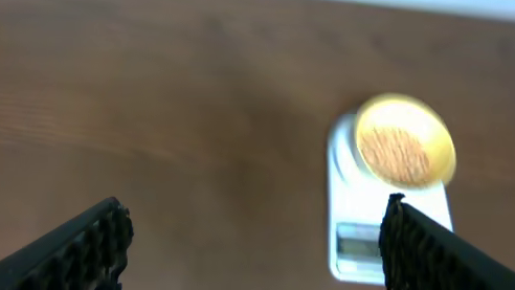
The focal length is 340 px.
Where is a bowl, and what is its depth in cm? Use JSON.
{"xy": [445, 156], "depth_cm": 40.3}
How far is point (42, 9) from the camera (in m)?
0.565
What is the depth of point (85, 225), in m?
0.077
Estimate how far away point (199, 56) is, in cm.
54.4
